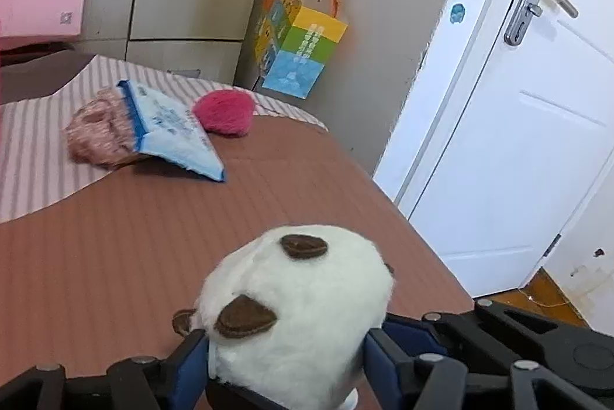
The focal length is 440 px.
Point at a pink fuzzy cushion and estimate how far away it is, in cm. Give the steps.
Position in the image: (226, 112)
Edges: (193, 105), (252, 116)
Size in pixels = √((252 − 193)² + (116 − 105)²) = 60 px
Real size ≈ 6.0 cm
Depth = focal length × real size ÷ size in pixels = 440 × 6.0 ÷ 60 = 44.0 cm
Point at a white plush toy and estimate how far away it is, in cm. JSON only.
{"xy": [287, 310], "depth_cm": 13.7}
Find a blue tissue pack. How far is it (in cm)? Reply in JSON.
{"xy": [167, 130], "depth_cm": 33.8}
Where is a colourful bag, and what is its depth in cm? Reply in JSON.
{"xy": [297, 38], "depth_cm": 78.5}
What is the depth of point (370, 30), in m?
0.764
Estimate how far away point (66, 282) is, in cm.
24.5
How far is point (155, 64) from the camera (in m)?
1.103
